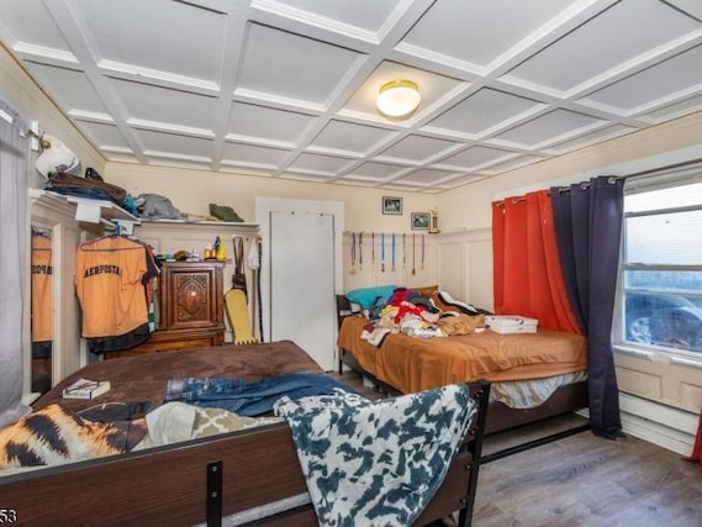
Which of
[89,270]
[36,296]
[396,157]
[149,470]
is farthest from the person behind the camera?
[396,157]

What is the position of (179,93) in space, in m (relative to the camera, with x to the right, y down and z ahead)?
(-1.06, -1.05, 2.09)

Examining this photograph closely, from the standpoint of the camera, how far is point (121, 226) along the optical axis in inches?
125

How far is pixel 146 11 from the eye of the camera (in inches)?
56.2

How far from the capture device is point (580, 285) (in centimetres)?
293

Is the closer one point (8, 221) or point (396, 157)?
point (8, 221)

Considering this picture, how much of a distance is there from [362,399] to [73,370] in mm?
2449

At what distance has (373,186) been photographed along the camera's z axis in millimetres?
4531

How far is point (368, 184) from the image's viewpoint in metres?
4.41

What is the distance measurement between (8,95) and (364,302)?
3332 millimetres

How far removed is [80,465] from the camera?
2.29 feet

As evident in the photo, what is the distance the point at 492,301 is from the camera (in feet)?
13.2

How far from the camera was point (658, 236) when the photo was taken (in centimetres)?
273

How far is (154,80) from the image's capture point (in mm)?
1928

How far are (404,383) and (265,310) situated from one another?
1.89 m

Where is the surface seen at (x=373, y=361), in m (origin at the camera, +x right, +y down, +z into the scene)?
(0.21, 0.93, 3.27)

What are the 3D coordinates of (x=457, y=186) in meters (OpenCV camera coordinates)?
(1.39, -1.01, 4.53)

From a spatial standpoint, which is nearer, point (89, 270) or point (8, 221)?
point (8, 221)

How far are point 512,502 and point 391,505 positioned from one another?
4.67 ft

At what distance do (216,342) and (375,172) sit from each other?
8.03 ft

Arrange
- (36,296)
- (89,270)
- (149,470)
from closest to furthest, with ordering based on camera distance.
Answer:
(149,470) → (36,296) → (89,270)

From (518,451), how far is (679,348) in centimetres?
143
